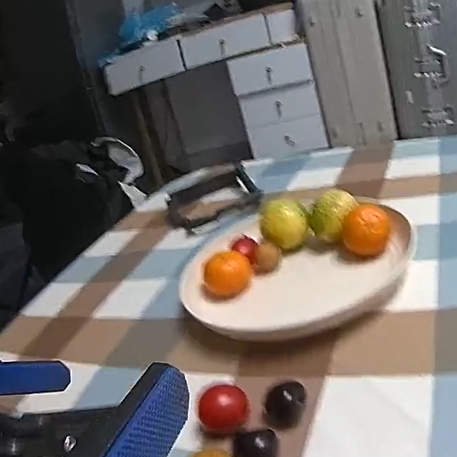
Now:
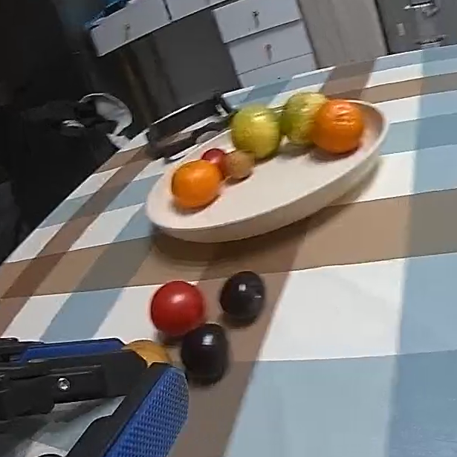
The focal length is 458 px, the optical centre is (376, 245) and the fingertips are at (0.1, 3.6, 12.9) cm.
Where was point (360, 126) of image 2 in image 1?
[387, 232]
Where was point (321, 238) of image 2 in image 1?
[353, 346]
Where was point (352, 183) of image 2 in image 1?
[381, 294]
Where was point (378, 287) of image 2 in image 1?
[409, 403]
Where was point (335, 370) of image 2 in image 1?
out of view
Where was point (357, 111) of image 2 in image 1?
[385, 217]
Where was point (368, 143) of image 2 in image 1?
[395, 250]
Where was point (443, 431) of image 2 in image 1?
out of view
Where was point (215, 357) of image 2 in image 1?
out of view
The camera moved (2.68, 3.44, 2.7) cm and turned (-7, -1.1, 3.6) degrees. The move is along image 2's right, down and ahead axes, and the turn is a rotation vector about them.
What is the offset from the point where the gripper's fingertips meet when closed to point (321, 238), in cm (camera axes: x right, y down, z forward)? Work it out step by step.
Match in image 1: (353, 346)
Lens distortion: small
Without the rotation = (353, 346) rotated by (7, 1.1, -3.6) degrees = (367, 290)
Disparity in y = 290 − 238 = 52 px
Pixels from centre = 290 − 245 = 45 px
Depth = (focal length × move down − pixels from centre × move ahead) / disparity = (458 × 3.44 − 45 × 2.7) / 52 = (1575.52 − 121.5) / 52 = 1454.02 / 52 = 28.0 cm
Right of the camera = (x − centre x) × depth / focal length = (321 − 376) × 28.0 / 458 = -3.4 cm
Down from the camera = (y − centre y) × depth / focal length = (238 − 245) × 28.0 / 458 = -0.4 cm
Offset = (right, down, depth) − fingertips = (-3.4, -0.4, 28.0) − (0.1, 3.6, 12.9) = (-3.5, -4.0, 15.1) cm
Between the fingers? no
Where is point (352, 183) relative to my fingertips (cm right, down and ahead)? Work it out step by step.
Match in image 1: (381, 294)
Lens distortion: small
Without the rotation = (381, 294) rotated by (7, 1.1, -3.6) degrees = (391, 237)
Disparity in y = 237 − 183 = 54 px
Pixels from centre = 237 − 245 = -8 px
Depth = (focal length × move down − pixels from centre × move ahead) / disparity = (458 × 3.44 − (-8) × 2.7) / 54 = (1575.52 − (-21.6)) / 54 = 1597.12 / 54 = 29.6 cm
Right of the camera = (x − centre x) × depth / focal length = (352 − 376) × 29.6 / 458 = -1.6 cm
Down from the camera = (y − centre y) × depth / focal length = (183 − 245) × 29.6 / 458 = -4.0 cm
Offset = (right, down, depth) − fingertips = (-1.6, -4.0, 29.6) − (0.1, 3.6, 12.9) = (-1.7, -7.6, 16.7) cm
Between the fingers? no
